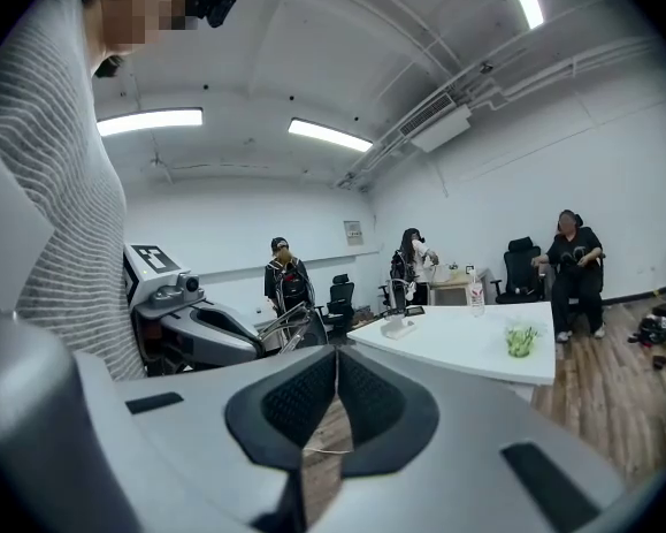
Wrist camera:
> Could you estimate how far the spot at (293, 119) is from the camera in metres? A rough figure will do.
About 1.5 m.
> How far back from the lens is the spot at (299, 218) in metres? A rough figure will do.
About 3.1 m.
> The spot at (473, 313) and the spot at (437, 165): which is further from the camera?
Farther: the spot at (437, 165)
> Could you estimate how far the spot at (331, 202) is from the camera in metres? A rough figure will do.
3.5 m, roughly.
